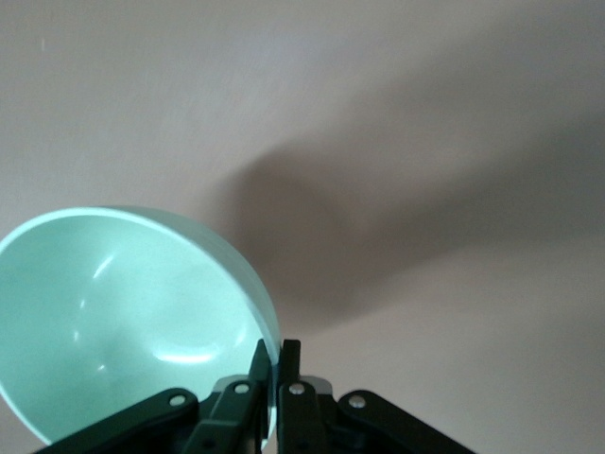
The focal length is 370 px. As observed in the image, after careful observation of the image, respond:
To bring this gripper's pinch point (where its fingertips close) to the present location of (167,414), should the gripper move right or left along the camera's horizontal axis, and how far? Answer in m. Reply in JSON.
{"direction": "left", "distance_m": 0.028}

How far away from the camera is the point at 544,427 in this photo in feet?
0.93

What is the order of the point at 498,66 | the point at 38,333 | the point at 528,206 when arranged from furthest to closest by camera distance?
the point at 528,206 → the point at 498,66 → the point at 38,333

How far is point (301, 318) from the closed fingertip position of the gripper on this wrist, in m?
0.12

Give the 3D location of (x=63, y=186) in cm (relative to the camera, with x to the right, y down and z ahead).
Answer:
(-18.4, -3.2, 27.7)

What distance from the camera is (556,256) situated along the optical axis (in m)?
0.23

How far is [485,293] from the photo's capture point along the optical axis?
0.823 feet

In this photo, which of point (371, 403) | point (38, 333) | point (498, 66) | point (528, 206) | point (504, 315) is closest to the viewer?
point (371, 403)

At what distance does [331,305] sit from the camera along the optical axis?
0.28m

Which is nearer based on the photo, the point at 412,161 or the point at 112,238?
the point at 112,238

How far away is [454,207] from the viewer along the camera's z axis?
0.764 ft

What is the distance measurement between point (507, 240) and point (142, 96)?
10.12 inches

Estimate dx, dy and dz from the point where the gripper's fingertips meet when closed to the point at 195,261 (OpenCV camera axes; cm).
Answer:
(-4.5, -4.3, 2.3)

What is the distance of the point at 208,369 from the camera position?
20.2 cm

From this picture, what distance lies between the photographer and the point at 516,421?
286mm

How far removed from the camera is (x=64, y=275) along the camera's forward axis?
0.17 metres

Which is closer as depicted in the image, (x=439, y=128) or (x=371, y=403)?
(x=371, y=403)

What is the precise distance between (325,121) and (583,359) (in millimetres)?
246

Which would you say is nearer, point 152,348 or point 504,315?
point 152,348

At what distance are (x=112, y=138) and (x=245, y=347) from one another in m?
0.17

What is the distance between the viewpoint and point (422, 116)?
21.6cm

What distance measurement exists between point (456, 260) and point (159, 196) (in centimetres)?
21.4

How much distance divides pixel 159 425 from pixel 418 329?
0.696ft

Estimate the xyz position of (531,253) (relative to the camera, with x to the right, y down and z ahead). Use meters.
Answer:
(0.147, 0.017, 0.236)

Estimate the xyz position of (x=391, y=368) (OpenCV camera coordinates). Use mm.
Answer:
(68, 110, 287)

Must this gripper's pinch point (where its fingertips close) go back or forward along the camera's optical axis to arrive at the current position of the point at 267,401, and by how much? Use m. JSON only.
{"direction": "back", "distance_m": 0.036}

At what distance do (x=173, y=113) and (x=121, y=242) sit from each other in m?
0.10
